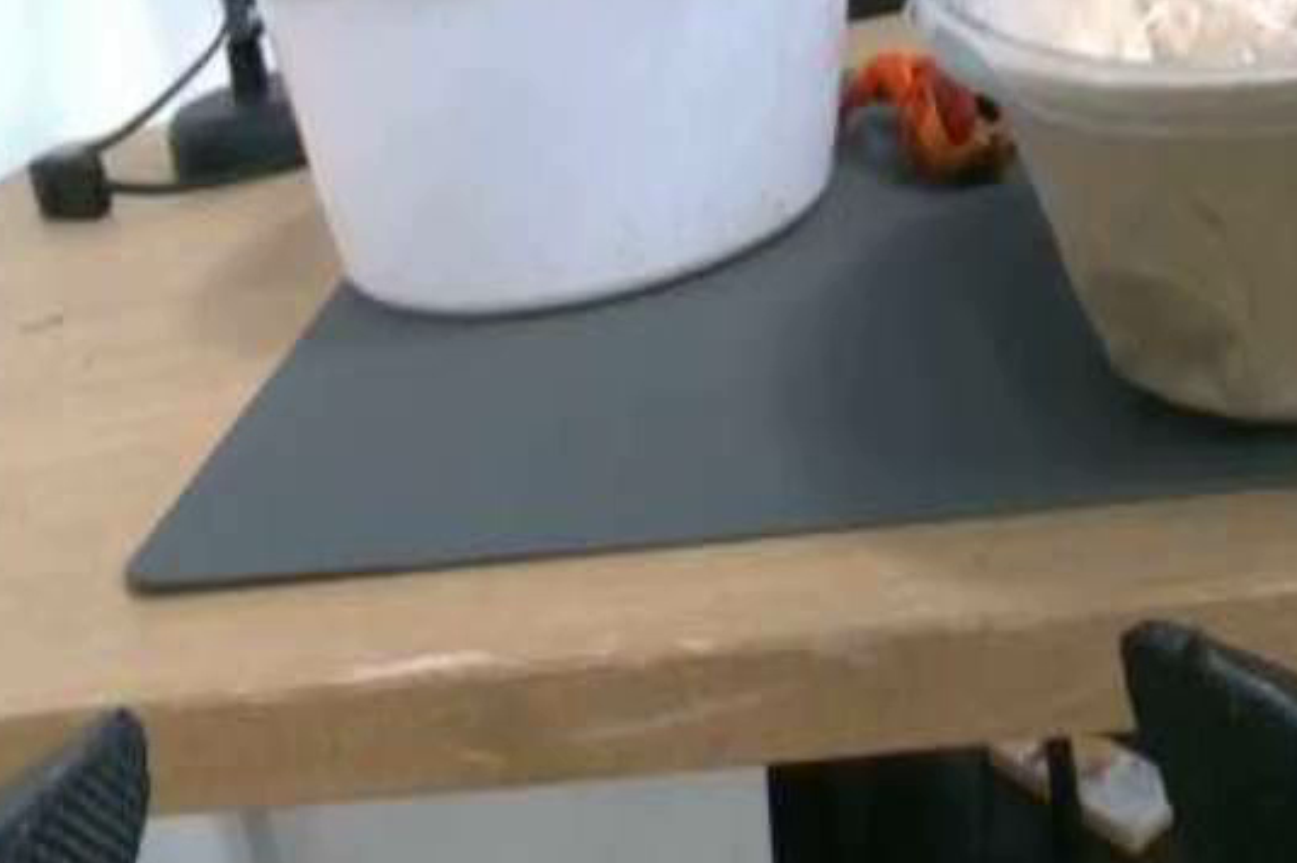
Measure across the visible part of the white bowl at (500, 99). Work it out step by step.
True size ≈ 17.7 cm
Edges: (304, 142), (842, 25)
Size in the image = √((842 - 304)² + (142 - 25)²) = 551 px
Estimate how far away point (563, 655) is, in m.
0.23
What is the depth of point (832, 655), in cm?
21.7
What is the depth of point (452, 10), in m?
0.33
